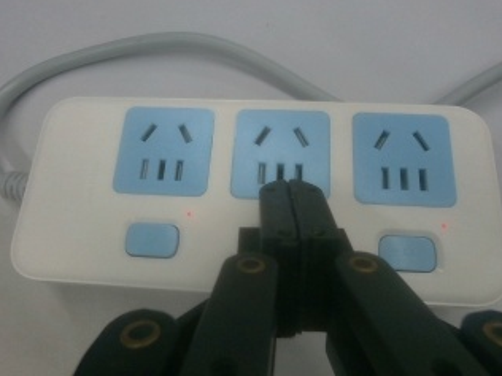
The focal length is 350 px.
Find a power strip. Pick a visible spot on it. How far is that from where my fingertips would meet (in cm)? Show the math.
Where the fingertips would meet: at (284, 205), depth ≈ 11.2 cm
Power strip: at (80, 234), depth ≈ 11.8 cm
Forward = object depth - fingertip depth = 11.8 - 11.2 = 0.6 cm
Right of the fingertips ≈ -7.0 cm
Down from the fingertips ≈ 1.0 cm
Distance = √(forward² + right² + down²) = √(0.6² + (-7.0)² + 1.0²) = 7.1 cm
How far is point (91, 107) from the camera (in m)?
0.133
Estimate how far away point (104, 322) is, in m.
0.137
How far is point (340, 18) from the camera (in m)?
0.175
